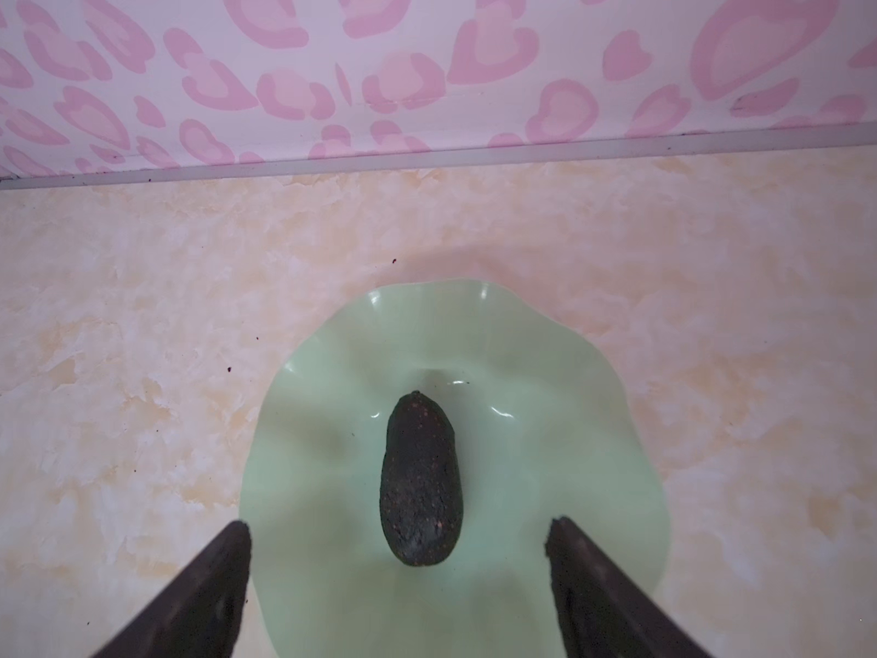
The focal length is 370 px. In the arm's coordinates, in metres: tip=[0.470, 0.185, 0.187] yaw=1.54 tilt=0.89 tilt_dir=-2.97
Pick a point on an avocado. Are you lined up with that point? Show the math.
Avocado: pixel (422, 505)
Spot straight below the gripper: (445, 515)
Error right in the picture ≈ -0.012 m
Error up in the picture ≈ 0.005 m
Picture right, in the arm's axes = (cos(yaw), sin(yaw)) = (cos(1.54), sin(1.54)) = (0.031, 1.000)
Picture up, in the arm's axes = (-sin(yaw), cos(yaw)) = (-1.000, 0.031)
Move = error right × picture right + error up × picture up = -0.012 × (0.031, 1.000) + 0.005 × (-1.000, 0.031) = (-0.005, -0.012) m
Target = tip + move = (0.470, 0.185) + (-0.005, -0.012) = (0.465, 0.173) m
Length of the move = √((-0.005)² + (-0.012)²) = 0.013 m
Lined up (within 0.02 m)? 0.013 < 0.02, so yes
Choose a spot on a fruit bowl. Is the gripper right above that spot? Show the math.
Fruit bowl: pixel (525, 387)
Spot straight below the gripper: (445, 515)
Error right in the picture ≈ 0.053 m
Error up in the picture ≈ 0.070 m
Picture right, in the arm's axes = (cos(yaw), sin(yaw)) = (cos(1.54), sin(1.54)) = (0.031, 1.000)
Picture up, in the arm's axes = (-sin(yaw), cos(yaw)) = (-1.000, 0.031)
Move = error right × picture right + error up × picture up = 0.053 × (0.031, 1.000) + 0.070 × (-1.000, 0.031) = (-0.068, 0.055) m
Target = tip + move = (0.470, 0.185) + (-0.068, 0.055) = (0.402, 0.240) m
Length of the move = √((-0.068)² + 0.055²) = 0.087 m
Lined up (within 0.02 m)? 0.087 ≥ 0.02, so no
